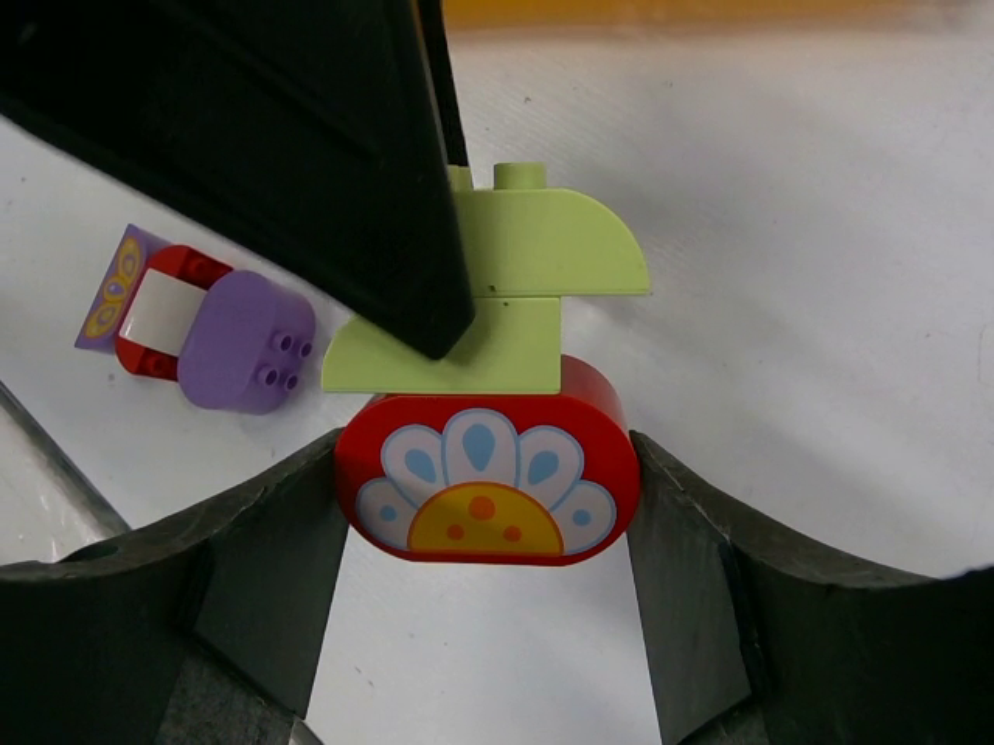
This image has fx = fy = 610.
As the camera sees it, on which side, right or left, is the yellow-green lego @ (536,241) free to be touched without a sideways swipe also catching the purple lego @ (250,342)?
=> Right
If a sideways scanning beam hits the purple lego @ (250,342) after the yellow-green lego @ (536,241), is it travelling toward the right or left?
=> Left
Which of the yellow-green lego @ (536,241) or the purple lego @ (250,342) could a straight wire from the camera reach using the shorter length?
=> The yellow-green lego
